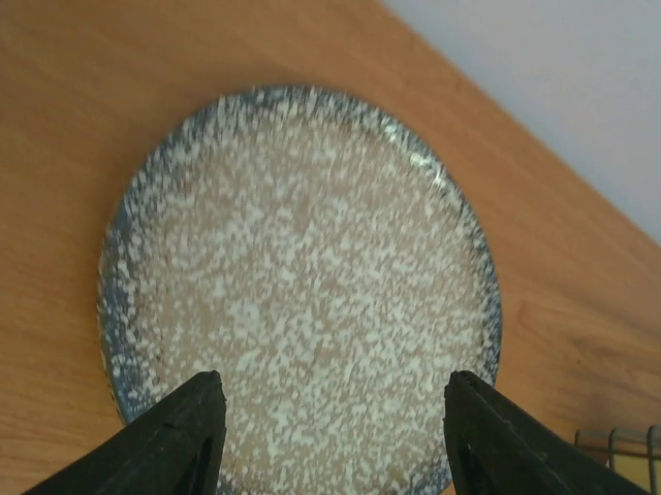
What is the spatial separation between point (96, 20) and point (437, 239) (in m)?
0.261

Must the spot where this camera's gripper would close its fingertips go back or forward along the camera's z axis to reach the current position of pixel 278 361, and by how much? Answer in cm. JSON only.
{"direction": "forward", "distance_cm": 13.5}

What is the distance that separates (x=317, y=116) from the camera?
27.1 cm

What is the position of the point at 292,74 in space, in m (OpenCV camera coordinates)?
(-0.024, -0.123, 0.285)

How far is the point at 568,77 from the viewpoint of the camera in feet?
1.214

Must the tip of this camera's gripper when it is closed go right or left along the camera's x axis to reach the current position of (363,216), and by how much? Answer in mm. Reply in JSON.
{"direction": "right", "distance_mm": 24}

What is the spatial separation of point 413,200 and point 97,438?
0.246 metres

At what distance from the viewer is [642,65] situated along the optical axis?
13.43 inches

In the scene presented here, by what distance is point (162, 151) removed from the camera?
0.683 feet

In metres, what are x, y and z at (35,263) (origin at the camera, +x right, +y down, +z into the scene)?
(-0.136, 0.007, 0.187)

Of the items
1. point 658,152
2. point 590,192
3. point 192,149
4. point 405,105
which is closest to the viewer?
point 192,149

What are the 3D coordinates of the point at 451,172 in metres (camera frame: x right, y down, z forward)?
(0.109, -0.066, 0.352)

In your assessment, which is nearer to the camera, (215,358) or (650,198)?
(215,358)

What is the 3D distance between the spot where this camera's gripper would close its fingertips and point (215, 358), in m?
0.134

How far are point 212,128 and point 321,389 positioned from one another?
0.539 feet

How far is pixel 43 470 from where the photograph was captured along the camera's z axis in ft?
0.571

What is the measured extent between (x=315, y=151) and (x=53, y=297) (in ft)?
0.563

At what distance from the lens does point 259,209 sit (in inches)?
9.56

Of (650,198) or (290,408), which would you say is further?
(650,198)

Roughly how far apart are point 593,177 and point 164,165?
1.575 ft

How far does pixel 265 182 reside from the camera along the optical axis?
249 millimetres

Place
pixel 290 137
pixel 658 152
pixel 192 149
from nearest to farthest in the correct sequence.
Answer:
pixel 192 149 → pixel 290 137 → pixel 658 152

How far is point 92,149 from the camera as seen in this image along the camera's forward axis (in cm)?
20.9

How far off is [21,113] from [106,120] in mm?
37

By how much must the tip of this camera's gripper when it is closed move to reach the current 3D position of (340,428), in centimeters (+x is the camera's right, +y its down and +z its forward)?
(0.6, 7.3, 14.5)

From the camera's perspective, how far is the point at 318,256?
25.7cm

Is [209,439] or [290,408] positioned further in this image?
[290,408]
